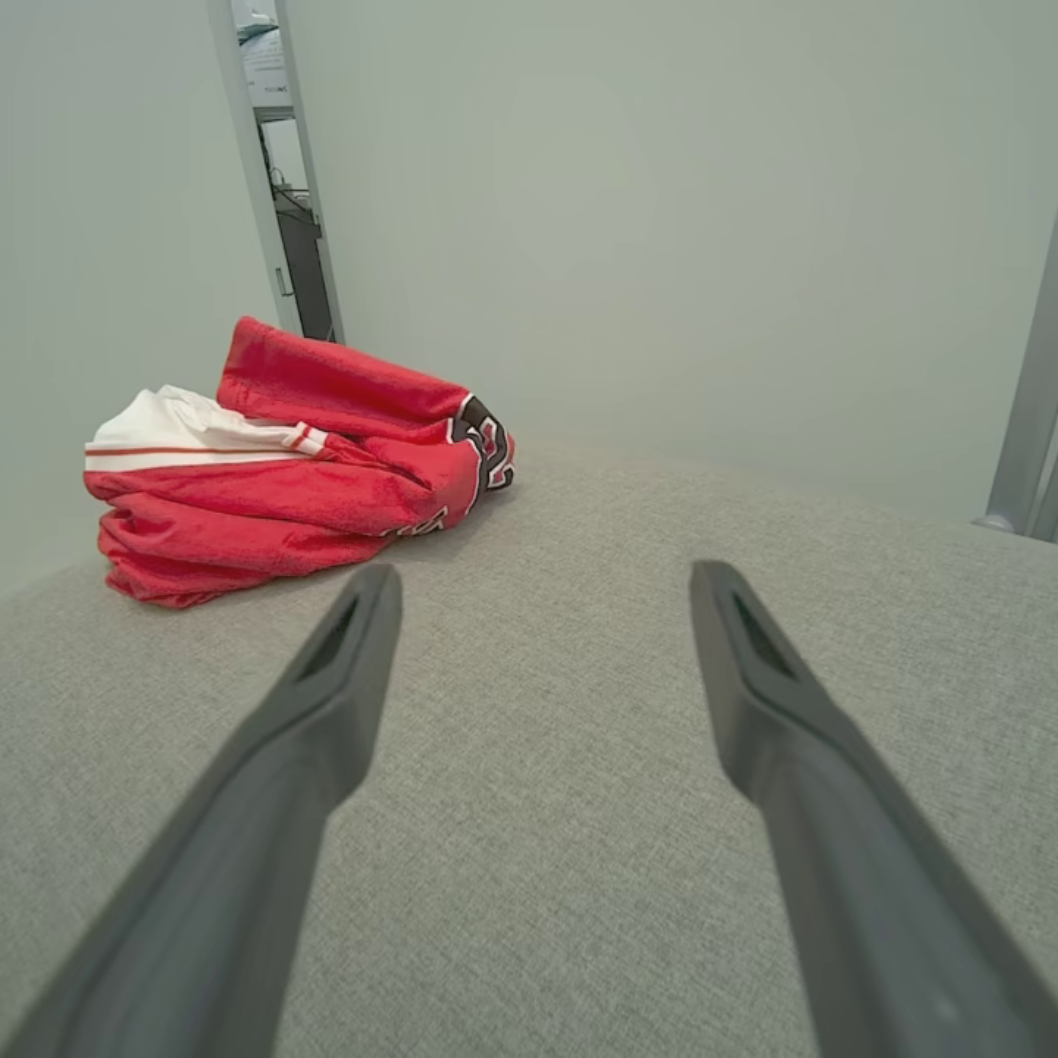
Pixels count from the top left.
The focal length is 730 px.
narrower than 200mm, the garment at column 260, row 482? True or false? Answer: True
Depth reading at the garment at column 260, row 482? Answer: 426mm
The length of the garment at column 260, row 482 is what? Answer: 237mm
